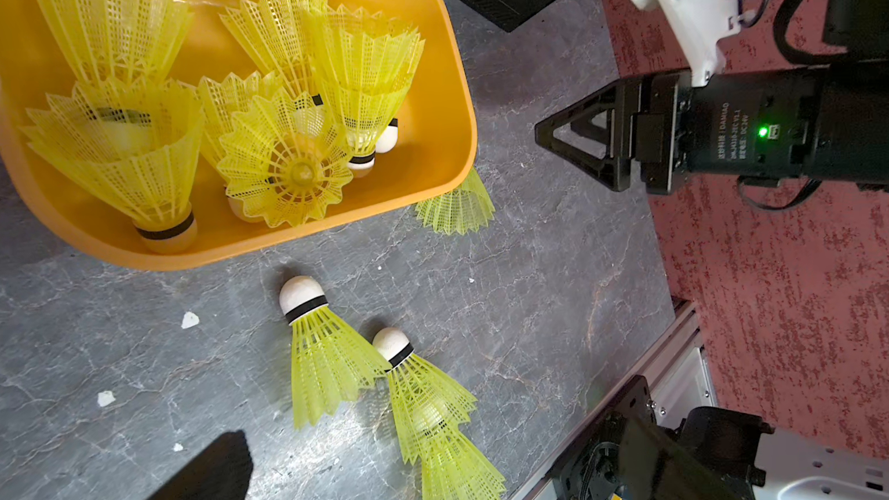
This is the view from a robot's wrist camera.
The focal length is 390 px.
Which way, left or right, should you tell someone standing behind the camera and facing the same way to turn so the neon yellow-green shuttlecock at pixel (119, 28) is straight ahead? left
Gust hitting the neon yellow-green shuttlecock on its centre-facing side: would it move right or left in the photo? left
